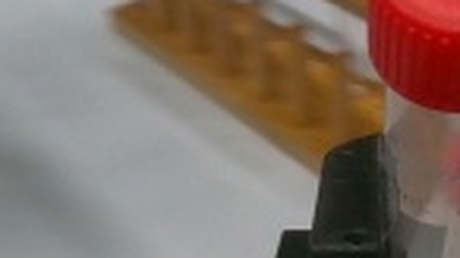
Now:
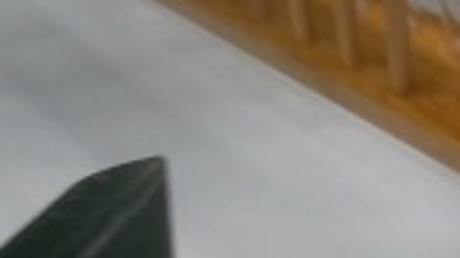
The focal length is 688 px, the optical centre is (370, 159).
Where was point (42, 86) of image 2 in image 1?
[20, 111]
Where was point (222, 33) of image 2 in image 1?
[189, 79]
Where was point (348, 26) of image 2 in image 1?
[299, 88]
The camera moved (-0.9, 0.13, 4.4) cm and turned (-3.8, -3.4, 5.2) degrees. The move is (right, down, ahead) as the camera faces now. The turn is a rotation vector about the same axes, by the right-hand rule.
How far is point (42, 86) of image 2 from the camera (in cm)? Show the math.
Same point in image 1: (20, 111)
Lens distortion: small
Corrected for the turn = (20, 111) rotated by (3.8, 3.4, -5.2) degrees = (63, 96)
Parallax in x = 63 - 42 = 21 px
Pixels from centre = 63 - 370 = -307 px
Depth = (focal length * move right - pixels from centre * move ahead) / parallax = (688 * (-0.9) - (-307) * 4.4) / 21 = (-619.2 - (-1350.8)) / 21 = 731.6 / 21 = 34.8 cm
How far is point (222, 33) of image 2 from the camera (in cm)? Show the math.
Same point in image 1: (189, 79)
Lens distortion: small
Corrected for the turn = (189, 79) rotated by (3.8, 3.4, -5.2) degrees = (222, 49)
Parallax in y = 49 - 33 = 16 px
Pixels from centre = 49 - 159 = -110 px
Depth = (focal length * move down - pixels from centre * move ahead) / parallax = (688 * 0.13 - (-110) * 4.4) / 16 = (89.44 - (-484)) / 16 = 573.44 / 16 = 35.8 cm
